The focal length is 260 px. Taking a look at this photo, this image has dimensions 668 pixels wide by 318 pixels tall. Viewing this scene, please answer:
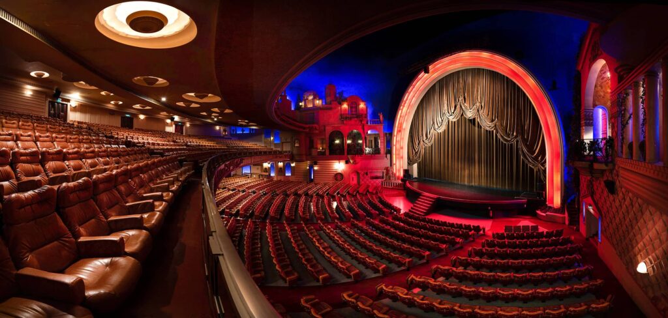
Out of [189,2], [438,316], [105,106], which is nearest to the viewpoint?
[189,2]

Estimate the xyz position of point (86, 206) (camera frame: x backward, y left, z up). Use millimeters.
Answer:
(-2703, 2598, -496)

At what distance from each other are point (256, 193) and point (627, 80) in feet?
52.9

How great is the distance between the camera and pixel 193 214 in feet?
13.2

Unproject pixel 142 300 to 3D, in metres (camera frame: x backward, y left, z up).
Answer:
(-1.83, 1.36, -1.00)

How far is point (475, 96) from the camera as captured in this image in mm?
15953

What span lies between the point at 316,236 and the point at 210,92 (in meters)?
7.11

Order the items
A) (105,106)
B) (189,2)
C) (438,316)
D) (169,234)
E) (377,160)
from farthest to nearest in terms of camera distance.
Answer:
(377,160), (105,106), (438,316), (189,2), (169,234)

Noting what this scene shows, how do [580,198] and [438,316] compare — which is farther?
[580,198]

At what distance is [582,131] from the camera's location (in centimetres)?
1002

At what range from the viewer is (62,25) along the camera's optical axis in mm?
5027

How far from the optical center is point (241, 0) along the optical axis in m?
4.11

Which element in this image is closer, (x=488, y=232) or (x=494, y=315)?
(x=494, y=315)

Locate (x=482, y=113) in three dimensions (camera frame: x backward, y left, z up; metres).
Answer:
(-15.52, -8.94, 2.73)

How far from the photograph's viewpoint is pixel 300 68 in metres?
7.12

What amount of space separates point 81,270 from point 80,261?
0.23 m

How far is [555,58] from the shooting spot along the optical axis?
36.7 ft

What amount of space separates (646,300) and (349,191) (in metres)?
15.5

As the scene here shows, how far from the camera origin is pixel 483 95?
611 inches

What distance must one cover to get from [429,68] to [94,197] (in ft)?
61.1

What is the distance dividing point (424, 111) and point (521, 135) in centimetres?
742

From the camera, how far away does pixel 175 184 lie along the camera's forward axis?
17.4ft
